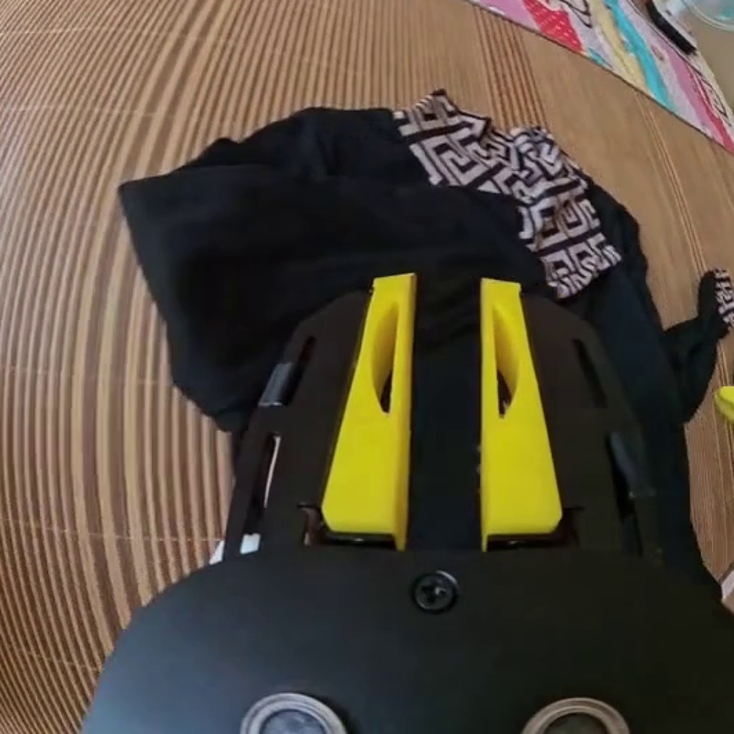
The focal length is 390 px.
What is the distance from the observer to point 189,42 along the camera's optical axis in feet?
0.834

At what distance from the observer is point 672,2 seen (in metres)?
0.634

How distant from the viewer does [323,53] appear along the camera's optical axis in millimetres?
296

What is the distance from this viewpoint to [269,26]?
27.9 cm

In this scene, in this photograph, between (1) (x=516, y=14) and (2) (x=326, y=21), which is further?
(1) (x=516, y=14)

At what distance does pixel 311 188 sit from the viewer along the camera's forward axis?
10.05 inches

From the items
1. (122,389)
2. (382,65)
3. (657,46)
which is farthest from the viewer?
(657,46)

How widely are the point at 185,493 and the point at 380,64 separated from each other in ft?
1.336

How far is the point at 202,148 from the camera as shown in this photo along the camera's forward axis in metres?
0.254

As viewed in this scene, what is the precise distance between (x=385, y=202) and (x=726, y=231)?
742 millimetres

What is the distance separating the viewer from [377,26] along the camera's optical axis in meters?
0.320

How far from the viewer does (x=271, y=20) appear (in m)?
0.281

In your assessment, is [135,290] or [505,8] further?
[505,8]

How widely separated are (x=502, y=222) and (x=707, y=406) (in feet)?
1.369

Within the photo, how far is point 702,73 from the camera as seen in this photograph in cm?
69.0

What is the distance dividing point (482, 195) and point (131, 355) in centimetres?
30.0

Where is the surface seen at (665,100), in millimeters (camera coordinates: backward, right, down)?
(-543, 645, -576)

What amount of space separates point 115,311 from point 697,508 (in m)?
0.642

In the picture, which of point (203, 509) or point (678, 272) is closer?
point (203, 509)

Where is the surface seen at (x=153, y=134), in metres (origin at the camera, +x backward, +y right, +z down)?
(-0.243, -0.173, -0.163)

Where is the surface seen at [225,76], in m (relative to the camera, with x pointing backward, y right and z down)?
(-0.263, -0.134, -0.233)

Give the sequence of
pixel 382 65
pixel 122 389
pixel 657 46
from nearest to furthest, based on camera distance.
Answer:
pixel 122 389 < pixel 382 65 < pixel 657 46

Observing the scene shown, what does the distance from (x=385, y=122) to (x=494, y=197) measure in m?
0.121
